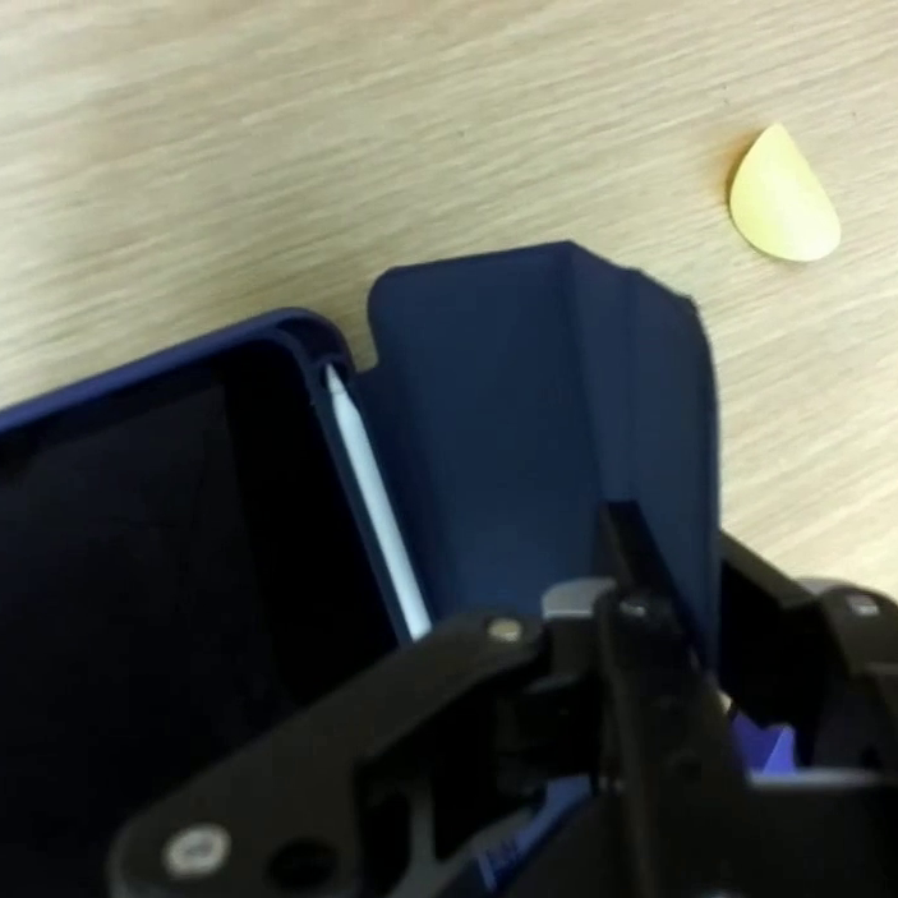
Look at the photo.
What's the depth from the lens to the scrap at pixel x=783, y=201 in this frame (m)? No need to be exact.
0.33 m.
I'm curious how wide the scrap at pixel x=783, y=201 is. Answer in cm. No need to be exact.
4 cm.
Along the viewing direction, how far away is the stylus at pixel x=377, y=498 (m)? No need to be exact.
0.29 m.
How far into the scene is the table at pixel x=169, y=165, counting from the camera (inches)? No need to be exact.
10 in.
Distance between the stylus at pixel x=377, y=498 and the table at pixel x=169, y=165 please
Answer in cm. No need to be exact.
11 cm.
